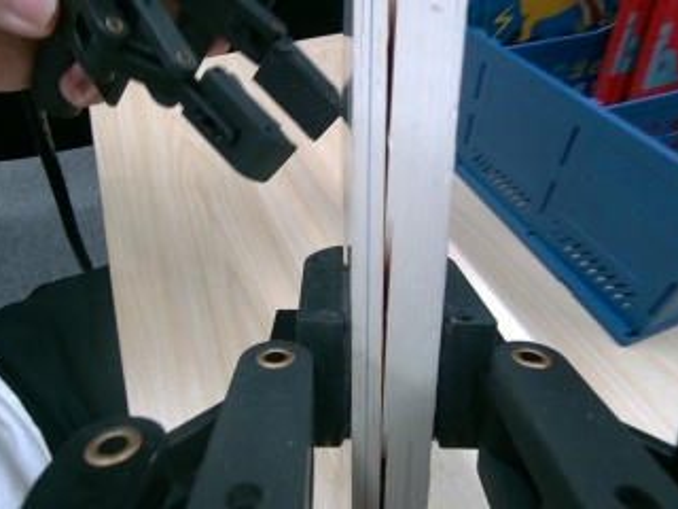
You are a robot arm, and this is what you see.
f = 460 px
(1) What's the depth to pixel <558, 41> (millimeters)? Answer in JSON.
Solution: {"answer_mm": 300}
(2) Distance of pixel <479, 442> from the lens (millimeters)? Answer in JSON.
Solution: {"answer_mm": 78}
(3) closest to cam between pixel <611, 361> and pixel <585, 81>? Answer in JSON.
Solution: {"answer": "pixel <611, 361>"}
(4) Looking at this photo, is pixel <117, 124> farther from the camera than pixel <590, 94>? Answer in JSON.
Solution: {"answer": true}
